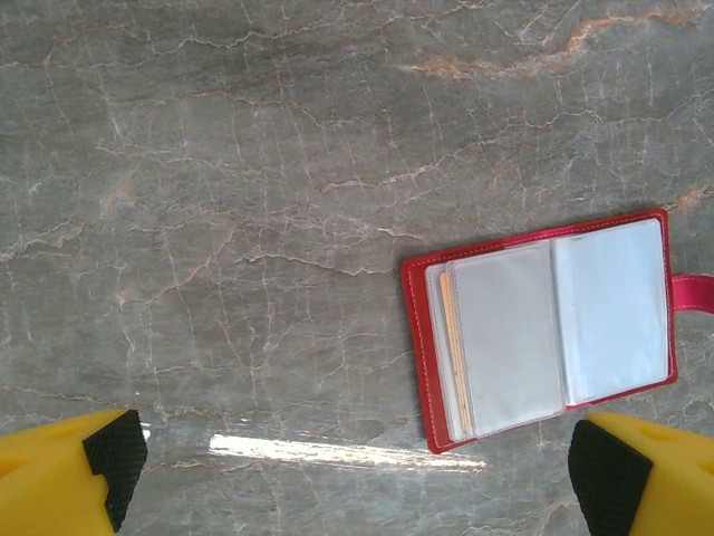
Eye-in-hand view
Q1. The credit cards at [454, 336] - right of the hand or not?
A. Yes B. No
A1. A.

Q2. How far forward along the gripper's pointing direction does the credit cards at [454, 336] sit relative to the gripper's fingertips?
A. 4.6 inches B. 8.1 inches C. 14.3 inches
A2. A.

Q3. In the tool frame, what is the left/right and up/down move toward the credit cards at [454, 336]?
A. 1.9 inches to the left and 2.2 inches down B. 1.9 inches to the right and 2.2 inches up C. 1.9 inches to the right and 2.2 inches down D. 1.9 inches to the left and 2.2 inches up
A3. C.

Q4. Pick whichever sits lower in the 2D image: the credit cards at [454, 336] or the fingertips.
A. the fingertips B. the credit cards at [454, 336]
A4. A.

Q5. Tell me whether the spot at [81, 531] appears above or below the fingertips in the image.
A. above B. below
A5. B.

